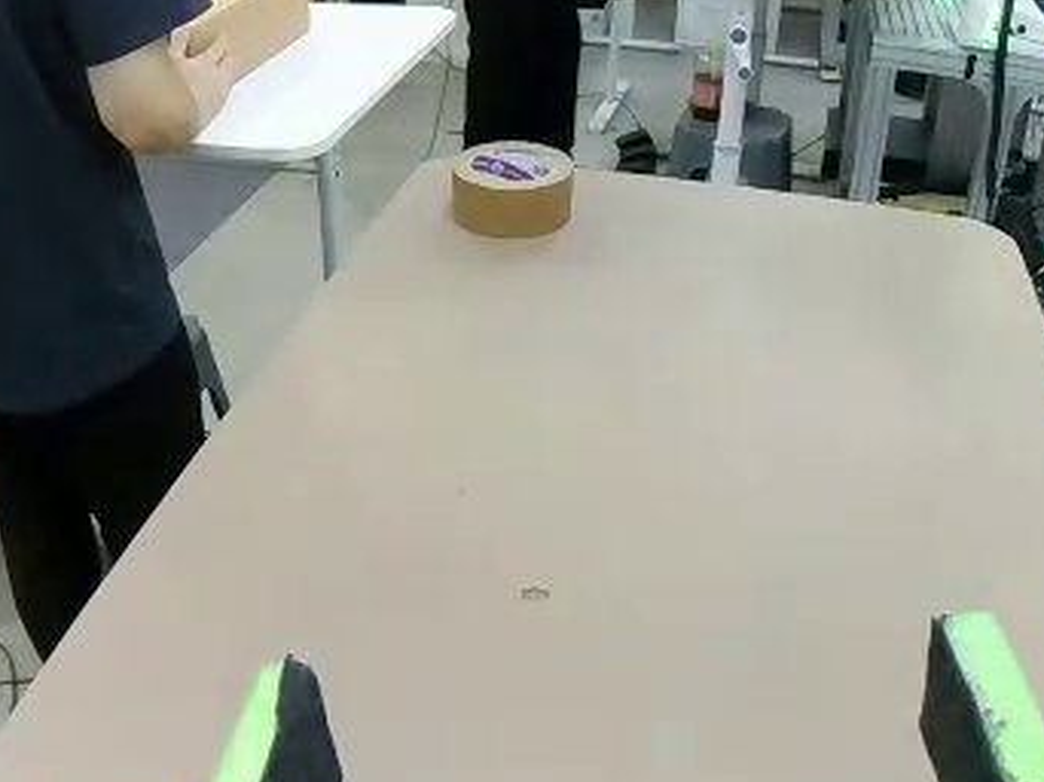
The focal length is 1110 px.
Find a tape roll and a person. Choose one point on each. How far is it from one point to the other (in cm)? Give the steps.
Tape roll: pixel (514, 187), depth ~ 94.9 cm
Person: pixel (1, 56), depth ~ 81.5 cm
Difference across the image ~ 43.3 cm
Depth difference = 94.9 - 81.5 = 13.4 cm
Total distance = sqrt(difference across the image**2 + depth difference**2) = sqrt(43.3**2 + 13.4**2) = 45.3 cm
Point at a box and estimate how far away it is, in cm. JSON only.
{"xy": [251, 10], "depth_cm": 134.0}
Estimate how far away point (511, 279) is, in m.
0.906
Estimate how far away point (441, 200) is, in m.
1.029
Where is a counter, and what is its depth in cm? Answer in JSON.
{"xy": [648, 517], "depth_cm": 66.3}
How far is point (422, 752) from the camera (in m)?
0.508
